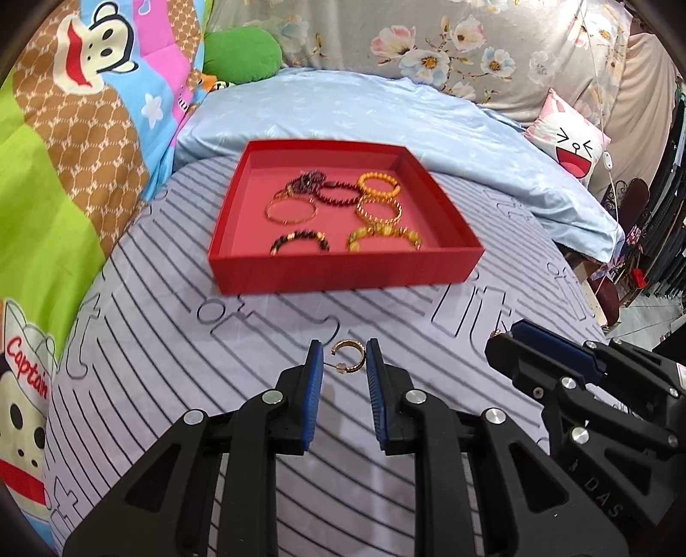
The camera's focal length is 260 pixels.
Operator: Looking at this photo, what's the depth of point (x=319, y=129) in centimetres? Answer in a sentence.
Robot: The camera is 39.5cm from point (x=319, y=129).
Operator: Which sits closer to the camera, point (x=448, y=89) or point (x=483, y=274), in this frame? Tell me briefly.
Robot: Going with point (x=483, y=274).
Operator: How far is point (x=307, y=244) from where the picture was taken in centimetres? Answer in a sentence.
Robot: Its depth is about 26.5cm.
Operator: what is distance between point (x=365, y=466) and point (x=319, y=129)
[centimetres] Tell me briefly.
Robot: 45.8cm or so.
